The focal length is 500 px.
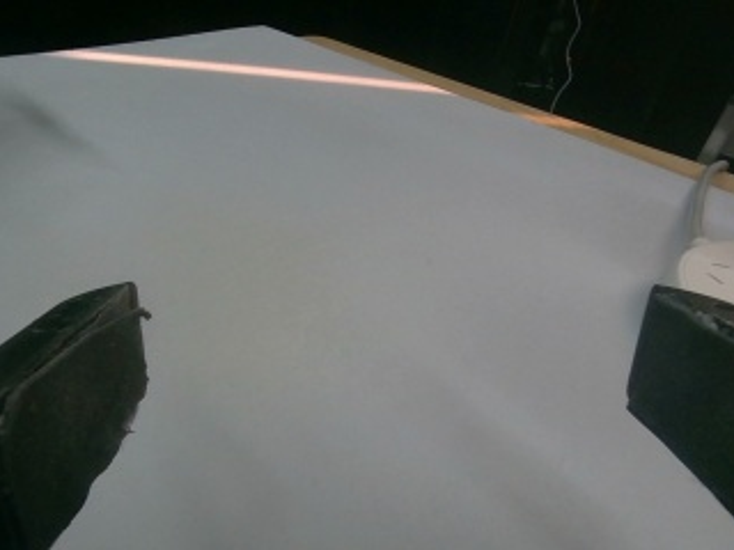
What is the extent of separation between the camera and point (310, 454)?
0.171 metres

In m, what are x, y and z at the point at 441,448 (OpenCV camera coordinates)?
(0.026, 0.062, 0.180)

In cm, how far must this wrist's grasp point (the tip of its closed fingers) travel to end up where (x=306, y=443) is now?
8.4

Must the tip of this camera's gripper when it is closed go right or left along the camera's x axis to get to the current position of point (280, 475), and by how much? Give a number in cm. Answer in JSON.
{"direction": "left", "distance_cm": 3.0}

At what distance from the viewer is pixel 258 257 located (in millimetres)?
254

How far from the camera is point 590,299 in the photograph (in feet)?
0.842

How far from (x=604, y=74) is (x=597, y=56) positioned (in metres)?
0.064

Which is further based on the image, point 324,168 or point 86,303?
point 324,168

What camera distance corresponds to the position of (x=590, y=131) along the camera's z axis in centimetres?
49.8

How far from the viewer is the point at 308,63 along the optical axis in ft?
1.717

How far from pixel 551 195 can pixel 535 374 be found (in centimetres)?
16.9

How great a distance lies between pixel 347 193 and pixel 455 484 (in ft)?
0.640

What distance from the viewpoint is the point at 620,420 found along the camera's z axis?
19.9 centimetres

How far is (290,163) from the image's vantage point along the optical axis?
0.340 meters

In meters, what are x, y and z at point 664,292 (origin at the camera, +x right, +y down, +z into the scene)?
(0.049, 0.003, 0.085)

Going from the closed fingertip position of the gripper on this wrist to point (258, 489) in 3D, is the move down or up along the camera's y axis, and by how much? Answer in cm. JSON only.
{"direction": "down", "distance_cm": 6.1}

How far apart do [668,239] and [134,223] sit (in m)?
0.314

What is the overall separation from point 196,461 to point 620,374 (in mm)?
175

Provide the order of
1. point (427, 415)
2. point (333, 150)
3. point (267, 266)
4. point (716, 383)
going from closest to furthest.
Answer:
point (716, 383), point (427, 415), point (267, 266), point (333, 150)

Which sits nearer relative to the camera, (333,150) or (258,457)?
(258,457)

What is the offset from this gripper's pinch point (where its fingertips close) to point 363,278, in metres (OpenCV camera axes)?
(-0.003, -0.007, 0.137)

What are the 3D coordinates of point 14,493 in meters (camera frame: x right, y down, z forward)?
(-0.040, 0.025, 0.054)

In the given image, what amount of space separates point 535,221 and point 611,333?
0.314 feet

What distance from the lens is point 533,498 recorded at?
169mm

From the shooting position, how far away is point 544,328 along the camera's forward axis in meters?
0.236

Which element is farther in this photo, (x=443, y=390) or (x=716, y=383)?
(x=443, y=390)

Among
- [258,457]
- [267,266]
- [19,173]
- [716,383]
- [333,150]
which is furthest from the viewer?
[333,150]
